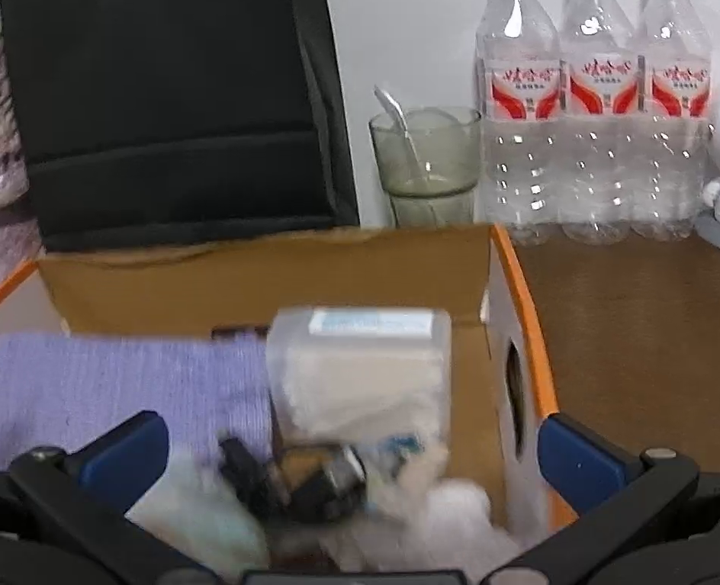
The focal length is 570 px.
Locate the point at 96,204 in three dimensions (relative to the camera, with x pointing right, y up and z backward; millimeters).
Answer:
(-205, 68, -405)

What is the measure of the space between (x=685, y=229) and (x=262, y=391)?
0.376 meters

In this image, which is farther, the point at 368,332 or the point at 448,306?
the point at 448,306

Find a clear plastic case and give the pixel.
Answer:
(361, 367)

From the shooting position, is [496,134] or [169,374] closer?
[169,374]

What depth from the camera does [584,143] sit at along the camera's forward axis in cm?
39.4

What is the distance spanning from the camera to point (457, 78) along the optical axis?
43.4cm

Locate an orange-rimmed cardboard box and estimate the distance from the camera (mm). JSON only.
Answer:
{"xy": [521, 283], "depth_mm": 257}

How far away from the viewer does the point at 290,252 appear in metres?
0.337

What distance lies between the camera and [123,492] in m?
0.101

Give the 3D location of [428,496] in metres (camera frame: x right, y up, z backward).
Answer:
(0.026, -0.079, -0.209)

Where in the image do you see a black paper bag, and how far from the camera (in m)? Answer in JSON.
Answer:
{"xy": [170, 39], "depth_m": 0.338}

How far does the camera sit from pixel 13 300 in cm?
33.7

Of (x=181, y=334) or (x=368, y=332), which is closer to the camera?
(x=368, y=332)

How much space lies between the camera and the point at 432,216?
0.421m

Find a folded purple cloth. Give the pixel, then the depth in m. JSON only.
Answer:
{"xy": [124, 390], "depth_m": 0.243}

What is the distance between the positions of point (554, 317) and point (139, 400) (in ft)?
0.841

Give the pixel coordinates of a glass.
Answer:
(425,168)

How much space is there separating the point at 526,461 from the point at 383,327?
0.087m

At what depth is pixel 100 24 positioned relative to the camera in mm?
340

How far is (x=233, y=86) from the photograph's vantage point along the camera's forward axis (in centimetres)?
34.5

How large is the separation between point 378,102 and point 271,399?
11.25 inches
